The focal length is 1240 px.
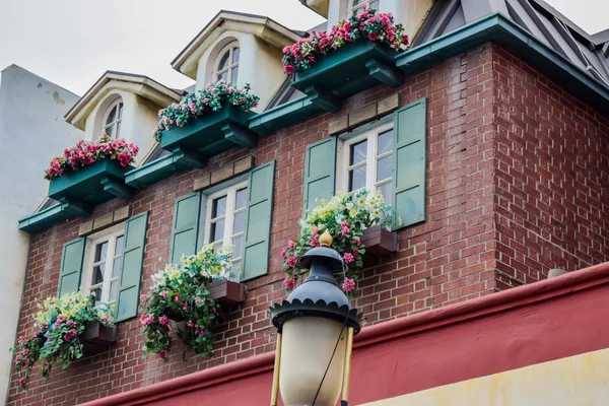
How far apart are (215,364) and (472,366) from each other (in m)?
5.26

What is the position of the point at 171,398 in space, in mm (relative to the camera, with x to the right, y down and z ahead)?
(-1210, 1771, 11219)

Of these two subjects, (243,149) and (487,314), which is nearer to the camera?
(487,314)

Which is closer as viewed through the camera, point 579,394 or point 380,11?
point 579,394

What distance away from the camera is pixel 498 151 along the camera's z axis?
12047mm

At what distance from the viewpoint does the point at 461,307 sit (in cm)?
910

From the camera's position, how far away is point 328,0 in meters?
14.9

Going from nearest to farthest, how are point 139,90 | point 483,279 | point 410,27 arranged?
point 483,279, point 410,27, point 139,90

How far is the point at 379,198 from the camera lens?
1248 centimetres

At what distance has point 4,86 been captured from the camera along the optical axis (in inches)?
699

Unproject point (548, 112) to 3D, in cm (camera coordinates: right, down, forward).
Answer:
(256, -95, 1298)

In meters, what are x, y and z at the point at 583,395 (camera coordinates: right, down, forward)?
(1.82, 1.26, 8.09)

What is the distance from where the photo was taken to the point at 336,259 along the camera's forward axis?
6.62 metres

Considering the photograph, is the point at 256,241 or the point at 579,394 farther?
the point at 256,241

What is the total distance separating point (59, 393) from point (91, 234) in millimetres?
2125

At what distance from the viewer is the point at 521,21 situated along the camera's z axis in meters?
13.4

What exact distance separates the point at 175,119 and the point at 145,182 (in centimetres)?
144

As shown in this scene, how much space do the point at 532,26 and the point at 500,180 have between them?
260 cm

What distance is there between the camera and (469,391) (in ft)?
28.8

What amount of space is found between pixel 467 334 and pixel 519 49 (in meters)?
4.44

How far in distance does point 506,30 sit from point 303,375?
708cm

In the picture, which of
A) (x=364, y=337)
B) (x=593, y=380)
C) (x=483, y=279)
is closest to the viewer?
(x=593, y=380)

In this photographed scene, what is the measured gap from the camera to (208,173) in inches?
585
